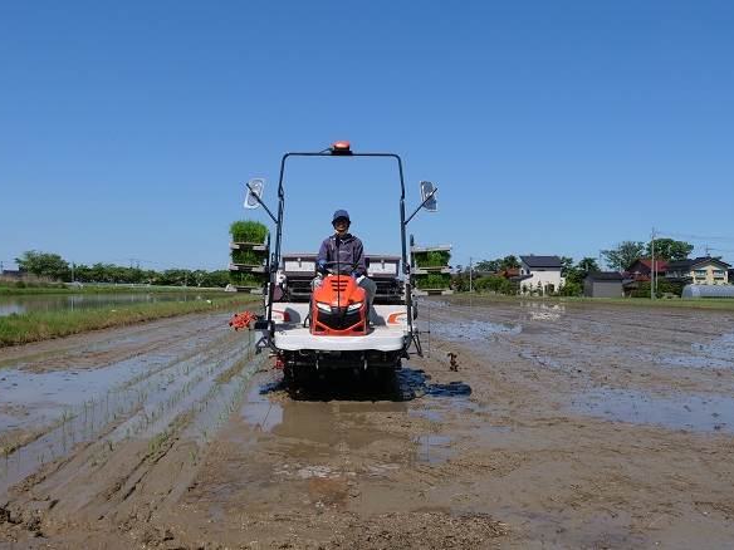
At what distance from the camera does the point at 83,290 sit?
241 ft

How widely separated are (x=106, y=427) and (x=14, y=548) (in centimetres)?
333

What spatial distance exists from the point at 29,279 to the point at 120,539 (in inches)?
2997

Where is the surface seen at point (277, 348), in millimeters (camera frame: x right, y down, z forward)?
(-1092, 891, 8365)

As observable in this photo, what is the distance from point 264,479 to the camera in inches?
207

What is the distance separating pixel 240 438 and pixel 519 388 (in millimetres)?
4871

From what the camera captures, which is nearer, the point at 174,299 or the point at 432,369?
the point at 432,369

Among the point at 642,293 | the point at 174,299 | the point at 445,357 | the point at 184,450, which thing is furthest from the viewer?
the point at 642,293

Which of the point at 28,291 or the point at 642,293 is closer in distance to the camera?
the point at 28,291

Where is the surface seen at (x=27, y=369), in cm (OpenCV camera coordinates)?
(-580, 162, 1158)

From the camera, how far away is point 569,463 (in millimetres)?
5829

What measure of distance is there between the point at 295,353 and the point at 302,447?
2076 mm

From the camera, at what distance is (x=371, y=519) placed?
437 centimetres

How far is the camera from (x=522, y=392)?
32.0 ft

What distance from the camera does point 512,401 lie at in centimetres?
903

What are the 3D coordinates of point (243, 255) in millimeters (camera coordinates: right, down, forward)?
(-1631, -255, 9060)

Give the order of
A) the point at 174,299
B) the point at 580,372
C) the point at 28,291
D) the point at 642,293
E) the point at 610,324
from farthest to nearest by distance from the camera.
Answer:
the point at 642,293, the point at 28,291, the point at 174,299, the point at 610,324, the point at 580,372

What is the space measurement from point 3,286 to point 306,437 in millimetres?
64169

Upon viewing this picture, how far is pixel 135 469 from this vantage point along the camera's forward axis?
5472 millimetres

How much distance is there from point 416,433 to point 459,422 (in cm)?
81

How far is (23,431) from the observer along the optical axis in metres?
6.84

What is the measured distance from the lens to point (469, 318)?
30.6 meters
